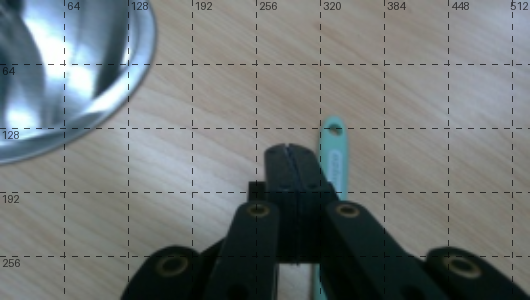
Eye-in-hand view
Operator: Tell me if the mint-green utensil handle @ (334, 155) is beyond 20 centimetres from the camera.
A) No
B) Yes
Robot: A)
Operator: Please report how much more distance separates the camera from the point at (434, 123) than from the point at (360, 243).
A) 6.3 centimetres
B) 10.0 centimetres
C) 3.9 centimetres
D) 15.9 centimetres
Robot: B)
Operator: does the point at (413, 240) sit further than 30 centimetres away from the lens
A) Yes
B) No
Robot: B)
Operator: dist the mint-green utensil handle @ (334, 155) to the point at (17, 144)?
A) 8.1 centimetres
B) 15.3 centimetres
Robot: B)
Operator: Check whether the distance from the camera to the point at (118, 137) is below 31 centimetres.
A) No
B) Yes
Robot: B)
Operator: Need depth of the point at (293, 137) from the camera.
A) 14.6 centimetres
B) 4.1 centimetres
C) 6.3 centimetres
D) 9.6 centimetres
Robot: A)
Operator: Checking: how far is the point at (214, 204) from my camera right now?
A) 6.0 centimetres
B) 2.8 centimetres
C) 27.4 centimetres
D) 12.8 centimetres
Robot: D)
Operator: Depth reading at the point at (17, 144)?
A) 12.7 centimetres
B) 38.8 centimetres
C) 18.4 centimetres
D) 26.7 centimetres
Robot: A)
